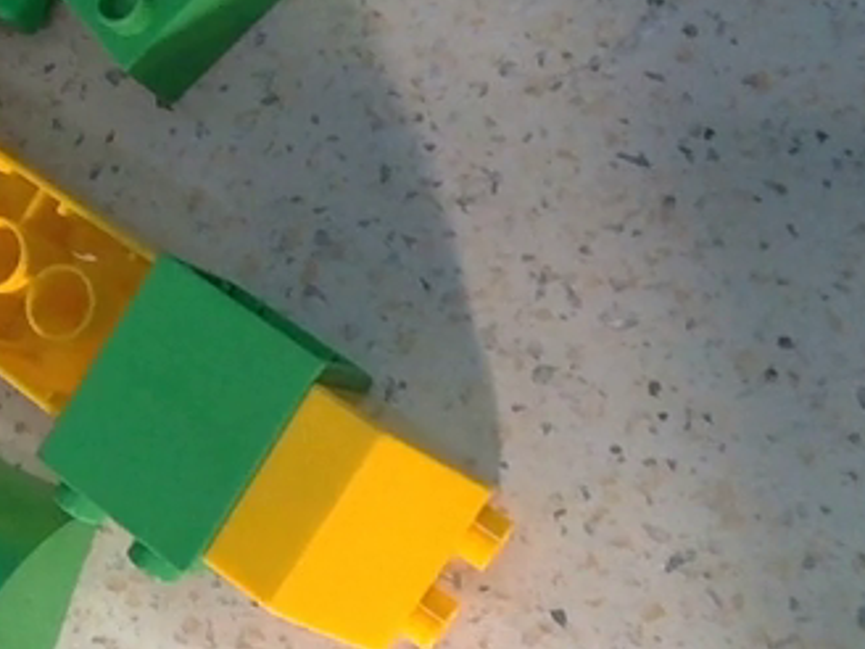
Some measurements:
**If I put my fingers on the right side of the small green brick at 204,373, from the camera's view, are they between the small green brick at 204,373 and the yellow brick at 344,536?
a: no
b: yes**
b

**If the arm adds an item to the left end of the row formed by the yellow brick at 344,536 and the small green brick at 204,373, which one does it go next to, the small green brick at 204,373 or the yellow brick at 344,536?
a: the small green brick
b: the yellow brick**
a

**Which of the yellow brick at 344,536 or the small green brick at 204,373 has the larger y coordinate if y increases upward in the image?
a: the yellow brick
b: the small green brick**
b

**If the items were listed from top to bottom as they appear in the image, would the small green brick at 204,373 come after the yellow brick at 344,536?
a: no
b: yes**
a

